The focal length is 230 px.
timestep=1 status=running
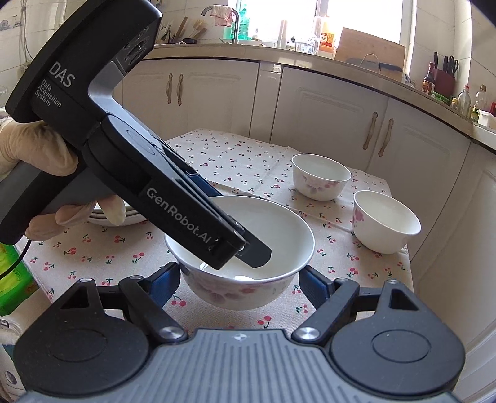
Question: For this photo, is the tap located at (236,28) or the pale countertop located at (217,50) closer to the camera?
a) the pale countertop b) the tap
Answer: a) the pale countertop

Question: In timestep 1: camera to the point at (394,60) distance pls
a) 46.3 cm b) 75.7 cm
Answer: b) 75.7 cm

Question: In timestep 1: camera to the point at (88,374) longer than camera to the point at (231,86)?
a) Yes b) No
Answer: b) No

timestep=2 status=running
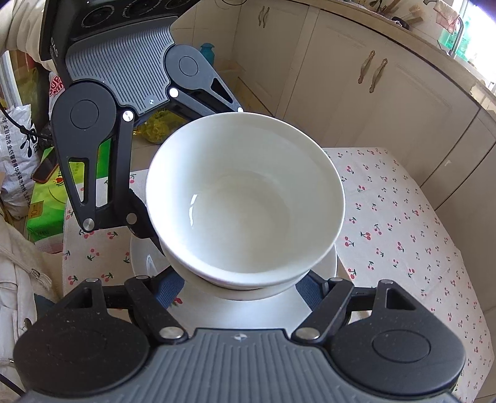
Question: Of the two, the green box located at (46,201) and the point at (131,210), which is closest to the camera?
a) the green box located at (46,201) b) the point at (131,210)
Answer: b) the point at (131,210)

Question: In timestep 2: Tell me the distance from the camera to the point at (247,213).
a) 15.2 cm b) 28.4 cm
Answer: a) 15.2 cm

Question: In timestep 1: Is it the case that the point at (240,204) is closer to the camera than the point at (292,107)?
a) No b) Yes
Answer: b) Yes

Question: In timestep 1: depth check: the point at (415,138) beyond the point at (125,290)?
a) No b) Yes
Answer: b) Yes

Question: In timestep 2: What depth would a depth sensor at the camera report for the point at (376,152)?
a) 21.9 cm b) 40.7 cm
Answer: b) 40.7 cm

